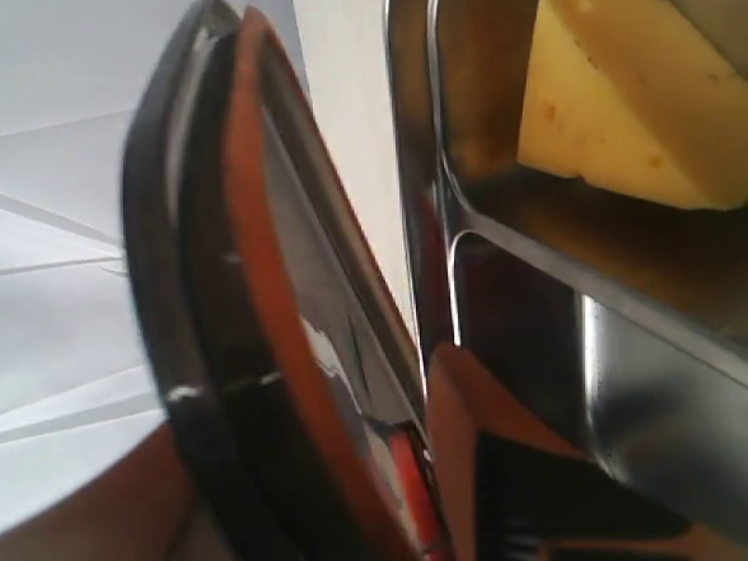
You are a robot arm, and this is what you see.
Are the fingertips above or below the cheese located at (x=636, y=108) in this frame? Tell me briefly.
In the frame, the fingertips are below the cheese located at (x=636, y=108).
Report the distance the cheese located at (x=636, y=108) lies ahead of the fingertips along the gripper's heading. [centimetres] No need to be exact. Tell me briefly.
Still 4 cm.
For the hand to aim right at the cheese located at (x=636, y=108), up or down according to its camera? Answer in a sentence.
The answer is up.
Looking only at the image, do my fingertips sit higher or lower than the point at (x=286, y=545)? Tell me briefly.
In the image, the fingertips appear higher than the point at (x=286, y=545).
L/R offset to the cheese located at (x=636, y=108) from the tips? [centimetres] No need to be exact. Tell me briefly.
6 cm to the right, more or less.
